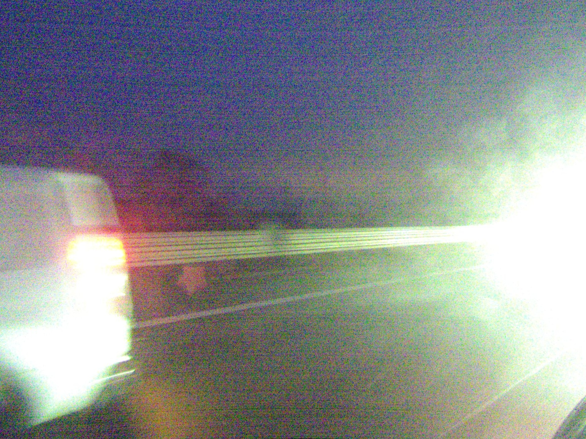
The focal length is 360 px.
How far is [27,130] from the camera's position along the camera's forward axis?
2199 mm

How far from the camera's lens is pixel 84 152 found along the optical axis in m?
2.39

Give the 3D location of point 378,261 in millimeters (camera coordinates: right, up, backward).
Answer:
(2879, -1354, -12045)

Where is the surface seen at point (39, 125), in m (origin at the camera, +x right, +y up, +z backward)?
(-1.52, 0.55, -2.24)

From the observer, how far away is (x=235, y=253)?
31.7ft

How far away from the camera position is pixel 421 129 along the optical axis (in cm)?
223

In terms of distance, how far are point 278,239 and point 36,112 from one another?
8419 millimetres

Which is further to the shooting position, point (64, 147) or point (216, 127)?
point (216, 127)

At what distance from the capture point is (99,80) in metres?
2.27

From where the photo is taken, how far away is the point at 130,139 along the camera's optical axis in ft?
8.35

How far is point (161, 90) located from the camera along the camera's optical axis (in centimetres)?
242

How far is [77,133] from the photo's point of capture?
2315 mm

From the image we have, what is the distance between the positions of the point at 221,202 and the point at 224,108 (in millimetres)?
56119

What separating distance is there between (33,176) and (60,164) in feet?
0.52

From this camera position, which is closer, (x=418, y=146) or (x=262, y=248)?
(x=418, y=146)

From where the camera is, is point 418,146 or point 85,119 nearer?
point 85,119

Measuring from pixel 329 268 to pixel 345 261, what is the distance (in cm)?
143

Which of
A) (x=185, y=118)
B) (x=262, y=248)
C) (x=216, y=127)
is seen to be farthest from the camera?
(x=262, y=248)

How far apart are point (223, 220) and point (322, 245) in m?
35.8

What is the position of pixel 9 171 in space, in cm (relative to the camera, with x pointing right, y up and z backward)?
(-163, 27, -215)

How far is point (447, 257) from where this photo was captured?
42.2ft

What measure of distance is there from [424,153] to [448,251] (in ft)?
45.4

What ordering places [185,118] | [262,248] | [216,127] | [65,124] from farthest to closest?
[262,248]
[216,127]
[185,118]
[65,124]
